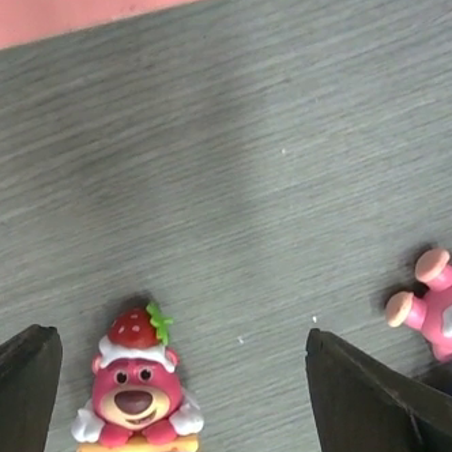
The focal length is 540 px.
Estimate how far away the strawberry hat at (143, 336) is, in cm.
22.1
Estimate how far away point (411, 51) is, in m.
0.199
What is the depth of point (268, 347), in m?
0.244
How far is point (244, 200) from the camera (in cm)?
21.5
